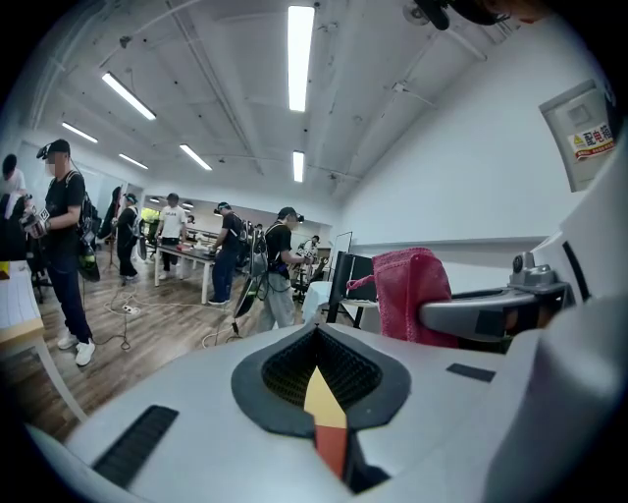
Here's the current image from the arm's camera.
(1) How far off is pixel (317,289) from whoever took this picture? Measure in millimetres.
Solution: About 1767 millimetres.
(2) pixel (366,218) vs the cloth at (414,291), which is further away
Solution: Pixel (366,218).
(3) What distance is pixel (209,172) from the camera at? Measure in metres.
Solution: About 4.117 metres.
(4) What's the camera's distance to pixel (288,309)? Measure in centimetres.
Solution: About 141.3 centimetres.
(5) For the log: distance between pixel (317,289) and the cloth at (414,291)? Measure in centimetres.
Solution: About 170.3 centimetres.
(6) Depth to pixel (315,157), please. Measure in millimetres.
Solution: About 3034 millimetres.
